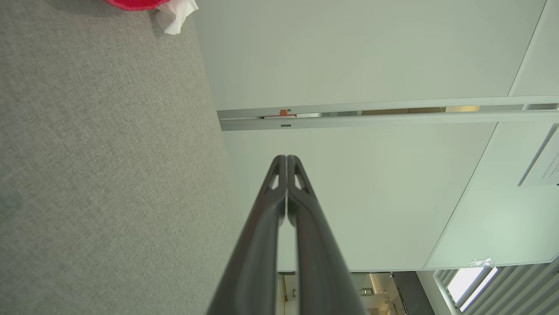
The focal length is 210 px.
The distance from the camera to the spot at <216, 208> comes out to 0.379m.
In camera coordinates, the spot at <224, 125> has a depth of 0.774m.
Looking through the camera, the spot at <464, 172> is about 0.822m away.
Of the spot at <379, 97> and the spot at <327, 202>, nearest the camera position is the spot at <379, 97>.
